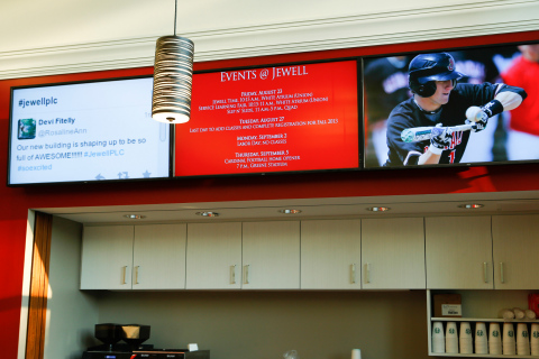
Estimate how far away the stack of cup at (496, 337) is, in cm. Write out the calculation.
Endpoints: (494, 322), (495, 354)
Actual span: about 23.8 cm
Span in the image = sqrt((495 - 494)^2 + (354 - 322)^2) = 32 px
Focal length: about 650 px
Depth = focal length * actual span / span in the image = 650 * 23.8 / 32 = 483.4 cm
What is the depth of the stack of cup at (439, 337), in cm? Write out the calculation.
Endpoints: (438, 321), (438, 353)
Actual span: about 23.7 cm
Span in the image = 353 - 321 = 32 px
Depth = focal length * actual span / span in the image = 650 * 23.7 / 32 = 481.4 cm
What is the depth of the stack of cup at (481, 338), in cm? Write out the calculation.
Endpoints: (480, 322), (481, 354)
Actual span: about 23.7 cm
Span in the image = sqrt((481 - 480)^2 + (354 - 322)^2) = 32 px
Depth = focal length * actual span / span in the image = 650 * 23.7 / 32 = 481.4 cm
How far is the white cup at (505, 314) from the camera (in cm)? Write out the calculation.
Endpoints: (498, 314), (514, 314)
Actual span: about 11.9 cm
Span in the image = 514 - 498 = 16 px
Depth = focal length * actual span / span in the image = 650 * 11.9 / 16 = 483.4 cm
